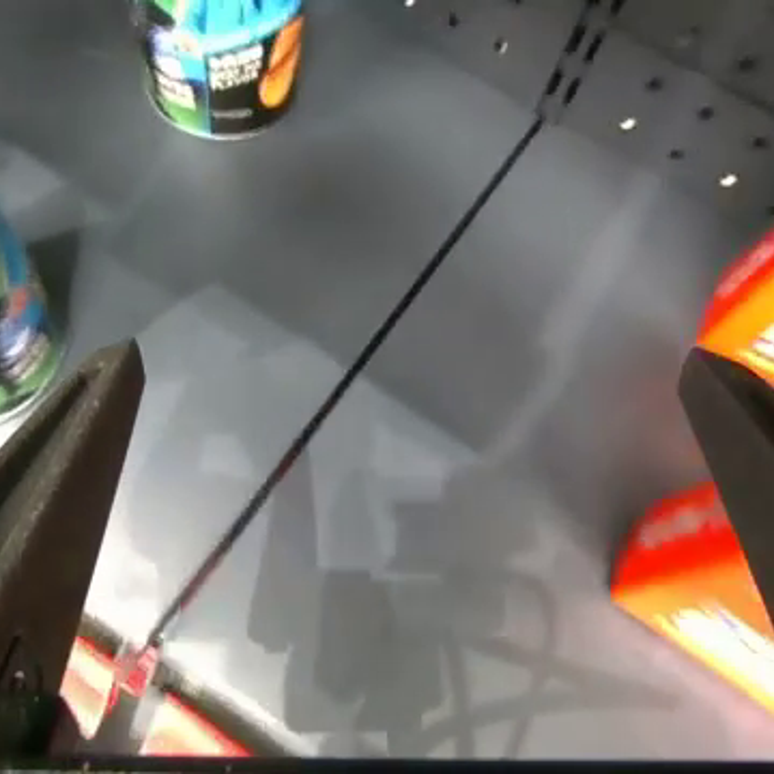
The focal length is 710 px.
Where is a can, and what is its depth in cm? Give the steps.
Pixel: (224, 44)
Edge pixels: (149, 68), (295, 68)
Size in the image = 295 - 149 = 146 px
Real size: about 5.9 cm
Depth = focal length * real size / size in the image = 710 * 5.9 / 146 = 28.7 cm
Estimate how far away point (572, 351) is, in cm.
29.0
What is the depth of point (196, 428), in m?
0.254
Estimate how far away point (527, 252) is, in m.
0.310
